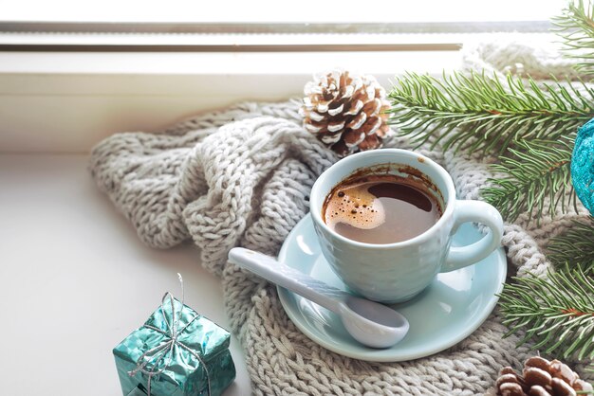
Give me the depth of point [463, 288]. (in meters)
Around 0.653 meters.
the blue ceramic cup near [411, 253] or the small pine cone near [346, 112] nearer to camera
The blue ceramic cup.
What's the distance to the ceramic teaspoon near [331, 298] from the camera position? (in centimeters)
Around 63.6 centimeters.
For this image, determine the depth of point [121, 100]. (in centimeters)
Around 77.7 centimeters.
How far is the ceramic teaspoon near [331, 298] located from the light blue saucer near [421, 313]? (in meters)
Around 0.056 meters.
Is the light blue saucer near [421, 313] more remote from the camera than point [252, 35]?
No.
